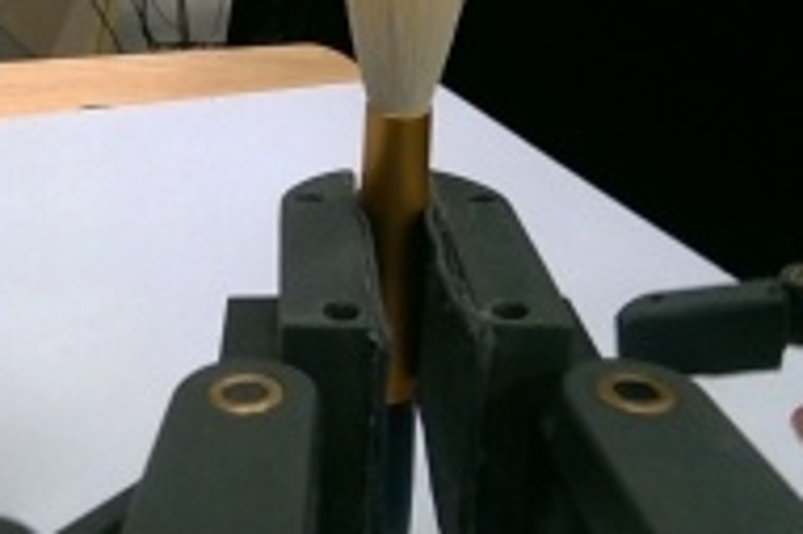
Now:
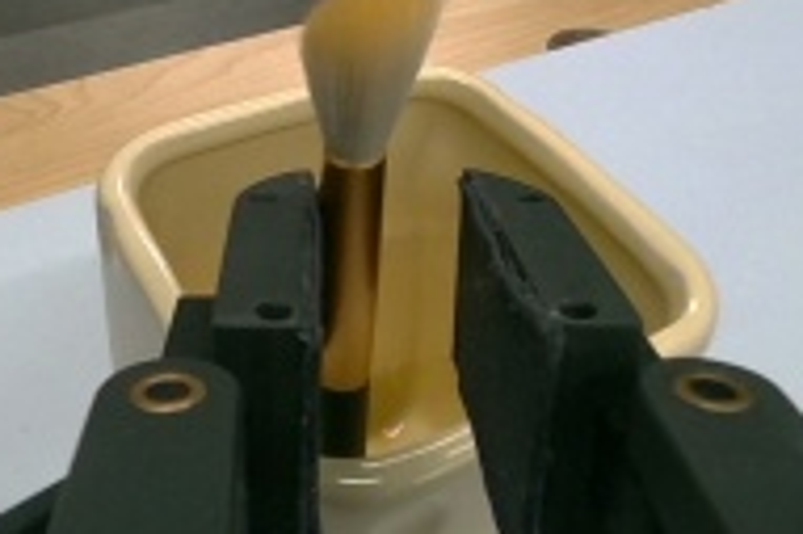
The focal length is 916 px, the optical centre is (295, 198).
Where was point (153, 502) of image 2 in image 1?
on the gripper
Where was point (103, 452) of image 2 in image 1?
on the gripper
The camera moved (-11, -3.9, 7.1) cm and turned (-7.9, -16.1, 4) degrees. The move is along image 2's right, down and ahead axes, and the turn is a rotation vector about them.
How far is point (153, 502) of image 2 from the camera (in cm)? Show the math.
Same point in image 1: it moves with the camera, so can't triangulate
Depth ≈ 5.8 cm
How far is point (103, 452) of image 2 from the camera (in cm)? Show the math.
Same point in image 1: it moves with the camera, so can't triangulate
Depth ≈ 6.3 cm
